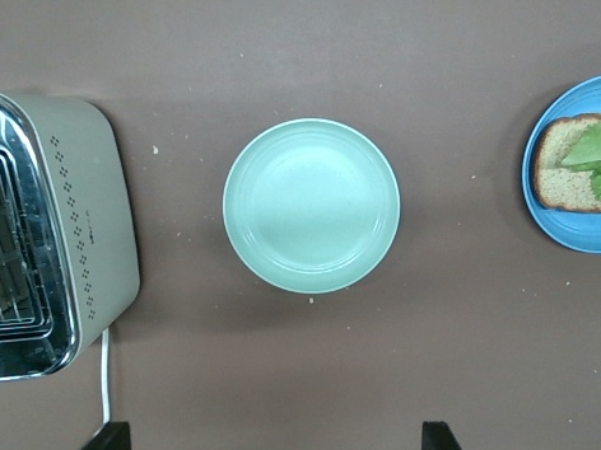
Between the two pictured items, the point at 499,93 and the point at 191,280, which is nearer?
the point at 499,93

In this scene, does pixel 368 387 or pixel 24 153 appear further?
pixel 368 387

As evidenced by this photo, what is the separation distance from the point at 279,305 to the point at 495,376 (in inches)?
11.53

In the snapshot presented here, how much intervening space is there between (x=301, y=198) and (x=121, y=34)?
266mm

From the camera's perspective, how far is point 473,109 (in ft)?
1.82

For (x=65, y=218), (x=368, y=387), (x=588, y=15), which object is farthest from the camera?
(x=368, y=387)

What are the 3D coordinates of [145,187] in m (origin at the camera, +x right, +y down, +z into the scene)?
(-0.181, -0.043, 0.583)

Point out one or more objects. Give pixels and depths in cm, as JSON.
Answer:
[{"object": "toaster", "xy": [89, 215], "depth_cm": 46.7}, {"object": "pale green plate", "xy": [311, 205], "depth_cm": 57.4}]

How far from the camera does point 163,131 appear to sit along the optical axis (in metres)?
0.57

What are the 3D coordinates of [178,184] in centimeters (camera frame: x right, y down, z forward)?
(-14.2, -4.6, 58.1)

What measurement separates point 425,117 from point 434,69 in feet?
0.17

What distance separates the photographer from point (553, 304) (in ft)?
1.96

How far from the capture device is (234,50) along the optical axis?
550mm

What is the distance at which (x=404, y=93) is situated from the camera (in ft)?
1.82

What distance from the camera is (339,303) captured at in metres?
0.60

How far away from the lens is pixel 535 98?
55.1 centimetres

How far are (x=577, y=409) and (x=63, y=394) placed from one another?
2.213 feet

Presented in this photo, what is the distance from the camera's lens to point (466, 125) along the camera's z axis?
55.9cm
